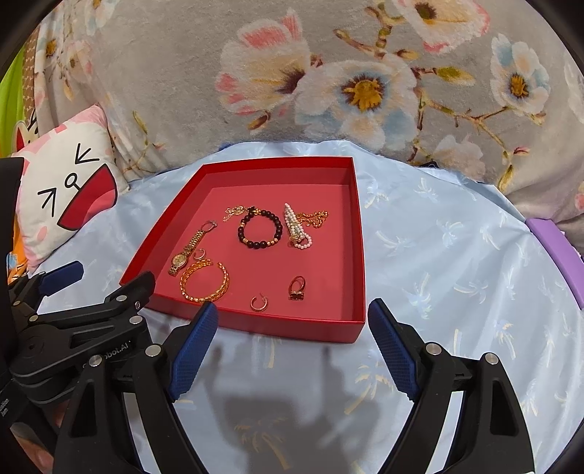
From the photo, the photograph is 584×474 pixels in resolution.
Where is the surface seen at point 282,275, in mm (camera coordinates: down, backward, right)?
(32, -238, -12)

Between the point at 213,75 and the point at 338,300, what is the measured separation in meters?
0.412

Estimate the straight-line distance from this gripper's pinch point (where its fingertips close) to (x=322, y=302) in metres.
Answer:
0.090

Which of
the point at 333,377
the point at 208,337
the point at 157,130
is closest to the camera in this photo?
the point at 208,337

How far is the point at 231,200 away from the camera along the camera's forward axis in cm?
34.0

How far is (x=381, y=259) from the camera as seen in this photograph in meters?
0.245

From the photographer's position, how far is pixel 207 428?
0.126m

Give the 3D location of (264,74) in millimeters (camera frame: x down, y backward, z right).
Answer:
(-283, -296, -47)

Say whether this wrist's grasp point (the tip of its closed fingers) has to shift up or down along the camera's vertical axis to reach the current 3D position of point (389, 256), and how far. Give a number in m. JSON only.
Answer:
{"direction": "up", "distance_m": 0.023}

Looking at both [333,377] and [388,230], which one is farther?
[388,230]

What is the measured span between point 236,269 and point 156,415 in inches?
8.36

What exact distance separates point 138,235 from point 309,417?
0.360 meters

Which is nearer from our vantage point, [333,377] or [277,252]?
[333,377]

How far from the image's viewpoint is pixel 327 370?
0.544 ft

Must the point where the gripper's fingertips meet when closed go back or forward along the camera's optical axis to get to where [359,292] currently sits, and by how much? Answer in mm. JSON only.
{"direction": "forward", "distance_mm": 50}

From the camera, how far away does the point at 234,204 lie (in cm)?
33.2

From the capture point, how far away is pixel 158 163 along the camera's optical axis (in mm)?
467

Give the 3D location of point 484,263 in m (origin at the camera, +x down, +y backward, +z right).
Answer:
(0.024, -0.225, 0.259)

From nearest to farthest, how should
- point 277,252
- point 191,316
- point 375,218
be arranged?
point 191,316 → point 277,252 → point 375,218

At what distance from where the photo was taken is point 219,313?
0.170 meters

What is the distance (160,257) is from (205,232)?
7.2 centimetres

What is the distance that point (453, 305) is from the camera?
195 millimetres

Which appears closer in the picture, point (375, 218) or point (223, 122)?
point (375, 218)

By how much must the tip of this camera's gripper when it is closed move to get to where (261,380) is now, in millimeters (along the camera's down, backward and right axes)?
(76, -33, -28)

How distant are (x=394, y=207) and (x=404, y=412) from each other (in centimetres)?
25.8

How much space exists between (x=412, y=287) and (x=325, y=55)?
13.86 inches

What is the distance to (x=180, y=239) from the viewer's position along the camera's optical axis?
0.963 ft
